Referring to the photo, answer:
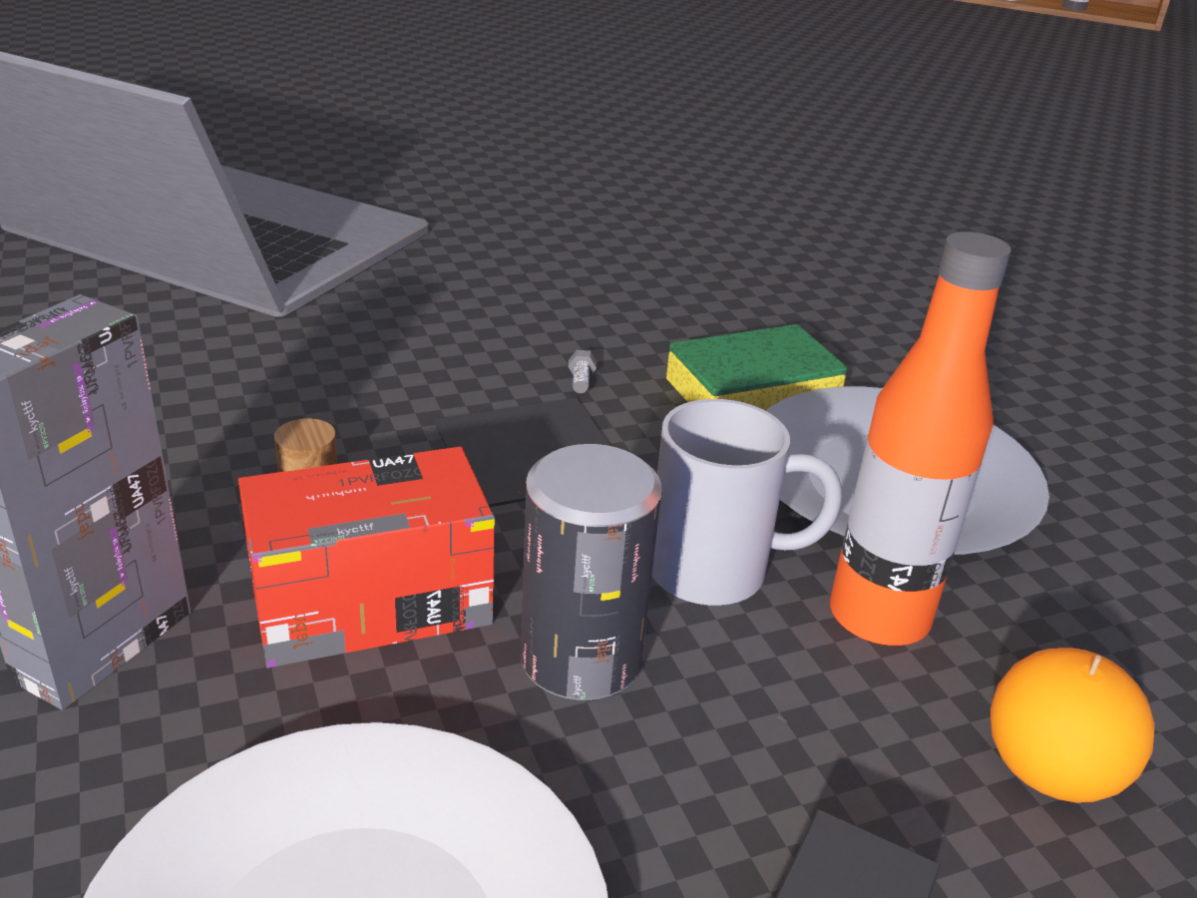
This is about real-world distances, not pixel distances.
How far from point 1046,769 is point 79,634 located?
0.468 metres

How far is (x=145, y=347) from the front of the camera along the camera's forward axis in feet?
2.843

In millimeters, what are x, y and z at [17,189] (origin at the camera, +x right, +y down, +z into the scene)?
(-490, -219, 954)

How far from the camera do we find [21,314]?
89.7 centimetres

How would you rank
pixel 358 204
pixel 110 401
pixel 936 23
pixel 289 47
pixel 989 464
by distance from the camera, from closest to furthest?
pixel 110 401, pixel 989 464, pixel 358 204, pixel 289 47, pixel 936 23

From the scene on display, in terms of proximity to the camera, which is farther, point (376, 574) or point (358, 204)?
point (358, 204)

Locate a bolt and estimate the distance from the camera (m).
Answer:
(582,369), 0.851 m

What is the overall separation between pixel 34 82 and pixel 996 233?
2.938 feet

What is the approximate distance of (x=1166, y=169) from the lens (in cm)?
138.8

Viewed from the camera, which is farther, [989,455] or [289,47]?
[289,47]

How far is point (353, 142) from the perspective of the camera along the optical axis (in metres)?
1.282

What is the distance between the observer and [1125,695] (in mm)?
526

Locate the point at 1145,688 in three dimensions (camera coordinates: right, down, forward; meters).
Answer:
(0.302, 0.133, 0.625)

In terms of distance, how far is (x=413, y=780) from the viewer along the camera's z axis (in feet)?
1.720

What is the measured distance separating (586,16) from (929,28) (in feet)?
1.958

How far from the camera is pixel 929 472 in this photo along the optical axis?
576 millimetres

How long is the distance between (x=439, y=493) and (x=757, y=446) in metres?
0.192

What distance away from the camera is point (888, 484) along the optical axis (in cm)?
59.1

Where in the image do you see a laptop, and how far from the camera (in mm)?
(171, 195), 849 mm
